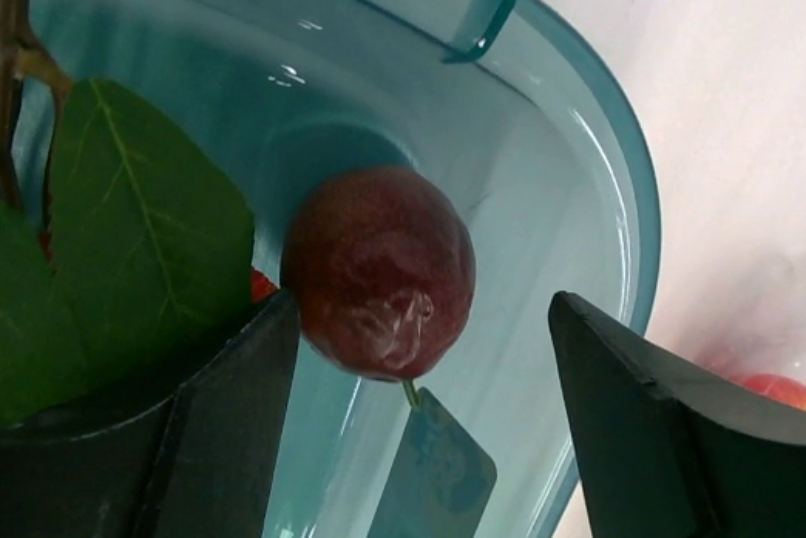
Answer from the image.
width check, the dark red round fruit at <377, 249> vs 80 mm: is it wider nope
